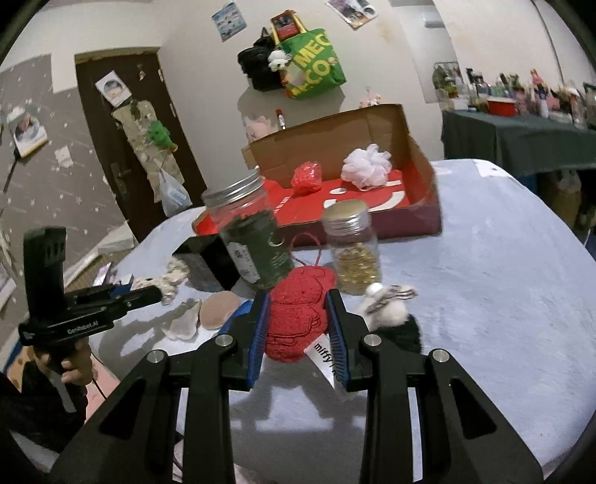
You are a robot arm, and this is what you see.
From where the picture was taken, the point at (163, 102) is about 1.4 m away.
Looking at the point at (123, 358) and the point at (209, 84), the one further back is the point at (209, 84).
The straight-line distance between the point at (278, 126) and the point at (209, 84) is 0.6 m.
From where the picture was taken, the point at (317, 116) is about 1.3 m away.
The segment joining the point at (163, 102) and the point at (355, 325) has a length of 2.0 m.
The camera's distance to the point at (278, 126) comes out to 1.4 m.
